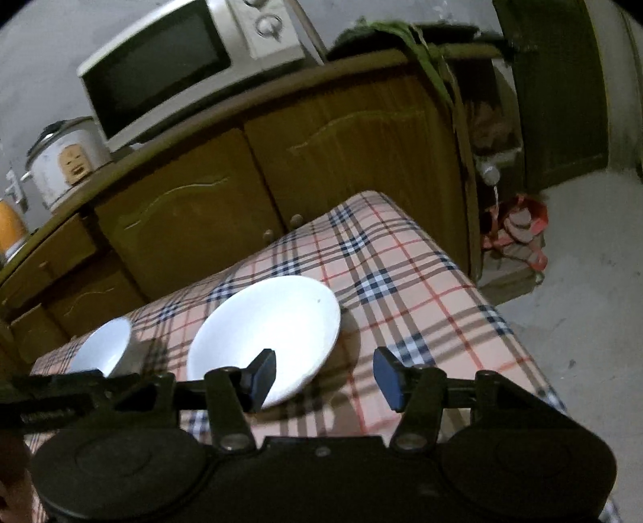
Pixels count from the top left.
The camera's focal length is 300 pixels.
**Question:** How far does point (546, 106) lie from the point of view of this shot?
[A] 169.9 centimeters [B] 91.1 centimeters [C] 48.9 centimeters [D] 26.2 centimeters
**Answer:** [B]

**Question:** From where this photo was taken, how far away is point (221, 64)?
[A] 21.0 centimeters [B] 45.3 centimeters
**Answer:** [B]

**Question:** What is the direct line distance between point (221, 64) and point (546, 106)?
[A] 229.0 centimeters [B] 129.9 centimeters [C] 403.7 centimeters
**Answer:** [B]

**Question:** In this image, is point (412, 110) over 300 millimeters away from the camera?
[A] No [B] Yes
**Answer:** [B]

